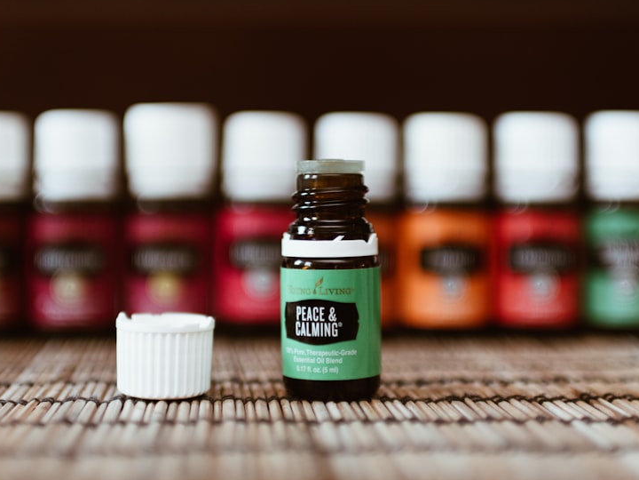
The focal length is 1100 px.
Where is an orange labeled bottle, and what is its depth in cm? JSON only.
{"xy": [445, 223], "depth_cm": 28.7}
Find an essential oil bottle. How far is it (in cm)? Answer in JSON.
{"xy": [330, 287], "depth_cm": 22.7}
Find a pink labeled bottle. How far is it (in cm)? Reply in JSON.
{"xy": [74, 221], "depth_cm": 28.7}
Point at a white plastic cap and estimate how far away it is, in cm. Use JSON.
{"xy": [164, 355], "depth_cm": 22.8}
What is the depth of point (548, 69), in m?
0.337
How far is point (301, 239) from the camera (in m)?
0.230
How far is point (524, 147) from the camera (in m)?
0.294
